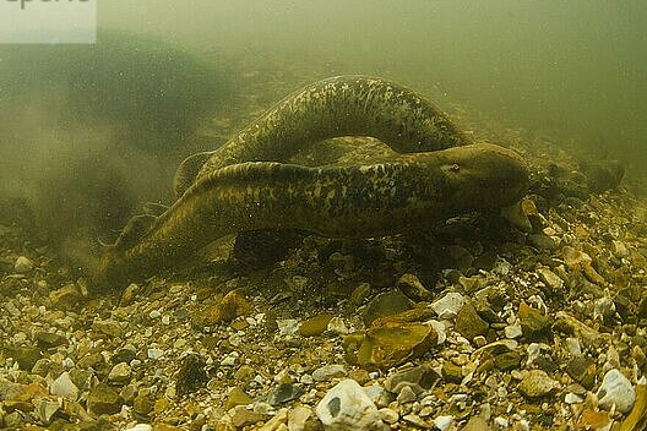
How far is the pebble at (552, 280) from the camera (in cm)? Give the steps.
Edges: (537, 269), (563, 289)
Actual size ≈ 15.6 cm
Apparent size = sqrt((563 - 537)^2 + (289 - 269)^2) = 33 px
Focal length ≈ 520 px
Distance from the camera = focal length * actual size / apparent size = 520 * 15.6 / 33 = 245.8 cm
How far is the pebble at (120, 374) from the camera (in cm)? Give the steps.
Edges: (108, 374), (131, 374)
Actual size ≈ 12.0 cm
Apparent size = 131 - 108 = 23 px
Distance from the camera = focal length * actual size / apparent size = 520 * 12.0 / 23 = 271.3 cm
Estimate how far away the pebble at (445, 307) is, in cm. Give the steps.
Edges: (436, 315), (464, 296)
Actual size ≈ 15.5 cm
Apparent size = sqrt((464 - 436)^2 + (315 - 296)^2) = 34 px
Distance from the camera = focal length * actual size / apparent size = 520 * 15.5 / 34 = 237.1 cm
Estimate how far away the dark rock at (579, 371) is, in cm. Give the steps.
Edges: (585, 357), (585, 388)
Actual size ≈ 12.1 cm
Apparent size = 388 - 357 = 31 px
Distance from the camera = focal length * actual size / apparent size = 520 * 12.1 / 31 = 203.0 cm
